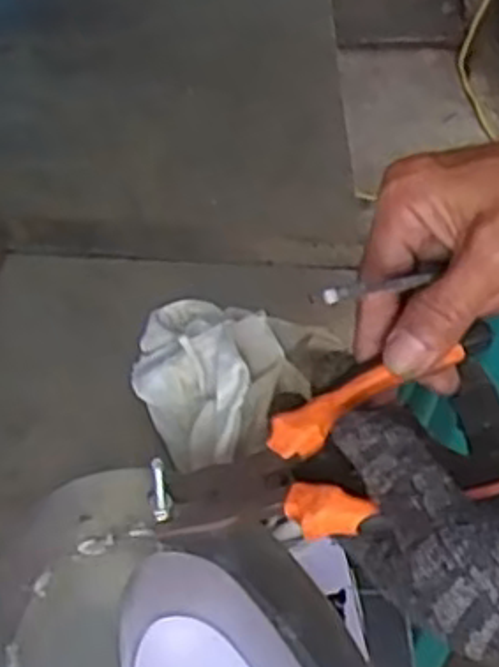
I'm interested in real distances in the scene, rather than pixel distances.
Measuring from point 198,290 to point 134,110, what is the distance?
0.182 m

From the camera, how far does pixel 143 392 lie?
0.487 metres

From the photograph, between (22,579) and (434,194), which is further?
(22,579)

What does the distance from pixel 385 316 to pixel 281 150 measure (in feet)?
0.917

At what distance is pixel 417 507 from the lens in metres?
0.351

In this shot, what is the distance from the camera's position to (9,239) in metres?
0.585

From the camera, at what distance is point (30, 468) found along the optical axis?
47.9 cm

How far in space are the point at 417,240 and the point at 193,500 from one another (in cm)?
13.7

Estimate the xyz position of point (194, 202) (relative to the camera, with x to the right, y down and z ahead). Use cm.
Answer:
(-3.5, -8.3, 61.9)

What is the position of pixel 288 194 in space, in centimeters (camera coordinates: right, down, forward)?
(2.5, -8.8, 62.3)

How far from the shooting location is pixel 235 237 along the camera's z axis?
1.949 ft

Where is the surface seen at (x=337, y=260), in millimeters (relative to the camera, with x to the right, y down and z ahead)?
(51, -43, 573)

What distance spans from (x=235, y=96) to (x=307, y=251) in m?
0.177

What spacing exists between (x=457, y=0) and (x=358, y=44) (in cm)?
25.7

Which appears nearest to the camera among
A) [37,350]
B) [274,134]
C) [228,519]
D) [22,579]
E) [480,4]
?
[228,519]

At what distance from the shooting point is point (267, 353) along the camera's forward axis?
480 millimetres

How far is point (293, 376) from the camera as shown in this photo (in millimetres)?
475

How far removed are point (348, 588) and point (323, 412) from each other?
85 millimetres

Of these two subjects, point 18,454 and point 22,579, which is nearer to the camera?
point 22,579

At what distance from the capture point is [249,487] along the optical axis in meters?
0.392

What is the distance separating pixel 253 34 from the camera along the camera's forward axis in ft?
2.518

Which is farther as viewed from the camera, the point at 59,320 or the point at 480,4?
the point at 480,4

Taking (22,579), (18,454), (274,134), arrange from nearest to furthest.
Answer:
(22,579), (18,454), (274,134)
